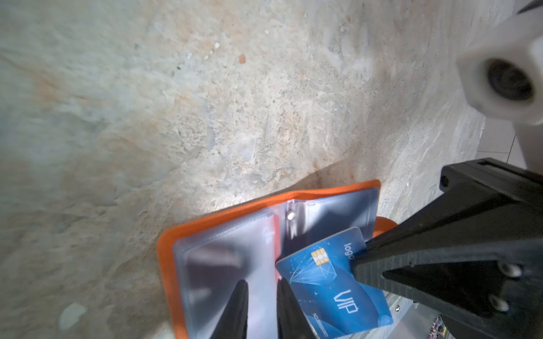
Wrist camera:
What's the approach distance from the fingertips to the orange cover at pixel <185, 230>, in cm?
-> 0.7 cm
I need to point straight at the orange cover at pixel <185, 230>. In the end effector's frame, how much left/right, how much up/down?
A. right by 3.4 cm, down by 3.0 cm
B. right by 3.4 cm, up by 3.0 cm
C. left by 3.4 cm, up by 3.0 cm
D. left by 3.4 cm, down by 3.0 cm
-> C
